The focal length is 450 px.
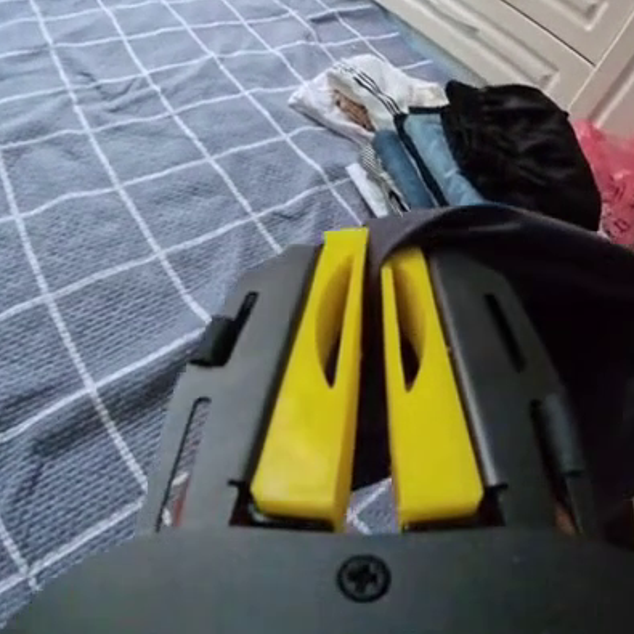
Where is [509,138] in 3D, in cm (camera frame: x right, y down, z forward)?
(31.4, -28.5, 64.8)

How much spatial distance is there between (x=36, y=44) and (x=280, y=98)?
60.3 cm

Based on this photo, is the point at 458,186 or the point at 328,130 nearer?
the point at 458,186

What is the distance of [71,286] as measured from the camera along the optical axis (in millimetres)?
603

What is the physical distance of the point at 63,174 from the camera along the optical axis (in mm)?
683

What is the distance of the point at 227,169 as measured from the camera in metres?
0.81

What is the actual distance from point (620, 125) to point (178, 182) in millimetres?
1106

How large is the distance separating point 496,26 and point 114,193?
114.0cm

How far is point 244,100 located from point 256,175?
23.6 centimetres

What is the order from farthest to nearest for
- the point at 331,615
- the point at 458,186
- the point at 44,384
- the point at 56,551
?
the point at 458,186, the point at 44,384, the point at 56,551, the point at 331,615

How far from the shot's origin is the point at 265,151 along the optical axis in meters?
0.86

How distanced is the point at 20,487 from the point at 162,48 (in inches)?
37.74

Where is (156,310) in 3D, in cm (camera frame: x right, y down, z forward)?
(-23.1, -0.4, 63.5)

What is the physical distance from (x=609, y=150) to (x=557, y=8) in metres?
0.45

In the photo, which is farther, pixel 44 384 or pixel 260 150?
pixel 260 150

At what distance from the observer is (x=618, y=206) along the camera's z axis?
0.91m

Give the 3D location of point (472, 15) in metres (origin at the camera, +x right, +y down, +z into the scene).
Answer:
(0.459, -0.900, 1.095)

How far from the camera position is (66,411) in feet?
1.68

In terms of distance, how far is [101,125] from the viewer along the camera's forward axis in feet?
2.52

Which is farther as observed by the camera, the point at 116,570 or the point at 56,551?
the point at 56,551

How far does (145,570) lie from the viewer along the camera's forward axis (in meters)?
0.06

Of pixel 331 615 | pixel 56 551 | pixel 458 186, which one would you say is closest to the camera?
pixel 331 615

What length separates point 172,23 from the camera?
996 mm
